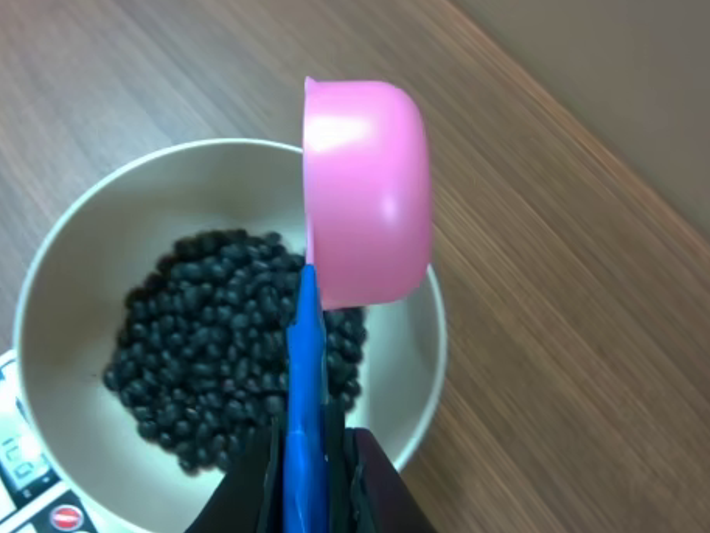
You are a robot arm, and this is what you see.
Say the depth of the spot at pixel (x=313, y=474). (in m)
Roughly 0.076 m
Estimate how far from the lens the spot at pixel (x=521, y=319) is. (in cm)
Roughly 33.4 cm
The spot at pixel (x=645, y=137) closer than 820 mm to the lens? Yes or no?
Yes
